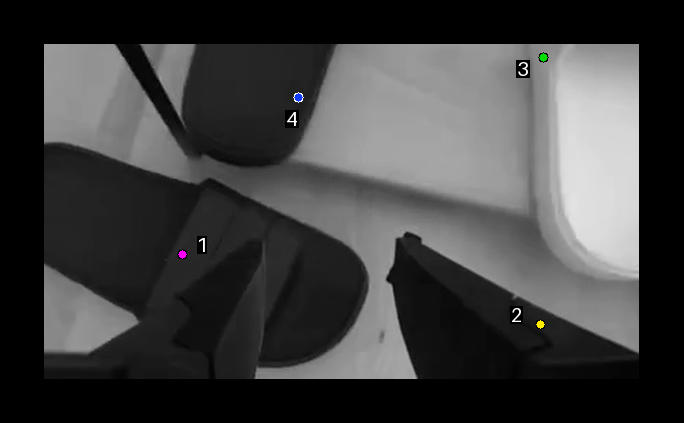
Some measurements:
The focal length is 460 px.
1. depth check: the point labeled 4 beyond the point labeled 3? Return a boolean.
false
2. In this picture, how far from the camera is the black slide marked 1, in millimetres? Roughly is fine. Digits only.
268
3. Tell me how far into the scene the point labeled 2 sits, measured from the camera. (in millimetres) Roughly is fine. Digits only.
70
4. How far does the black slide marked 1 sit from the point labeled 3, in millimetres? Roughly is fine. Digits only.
264
